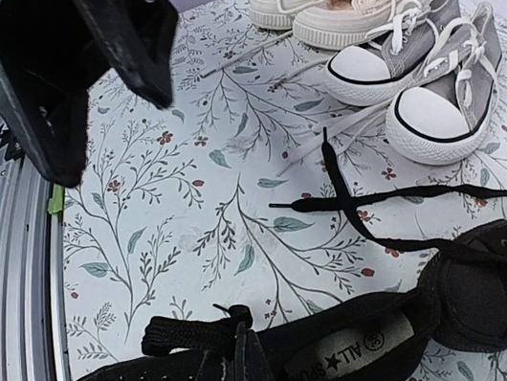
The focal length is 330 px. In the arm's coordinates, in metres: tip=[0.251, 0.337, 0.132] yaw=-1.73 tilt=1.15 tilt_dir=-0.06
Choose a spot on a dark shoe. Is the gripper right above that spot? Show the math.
Dark shoe: at (488, 295)
Where the gripper would land: (277, 373)
Error right in the picture ≈ 0.132 m
Error up in the picture ≈ 0.014 m
Picture right, in the arm's axes = (cos(yaw), sin(yaw)) = (cos(-1.73), sin(-1.73)) = (-0.159, -0.987)
Picture up, in the arm's axes = (-sin(yaw), cos(yaw)) = (0.987, -0.159)
Move = error right * picture right + error up * picture up = 0.132 * (-0.159, -0.987) + 0.014 * (0.987, -0.159) = (-0.007, -0.133) m
Target = tip + move = (0.251, 0.337) + (-0.007, -0.133) = (0.244, 0.204) m
Distance to move = sqrt((-0.007)^2 + (-0.133)^2) = 0.133 m
Lined up (within 0.02 m)? 0.133 >= 0.02, so no
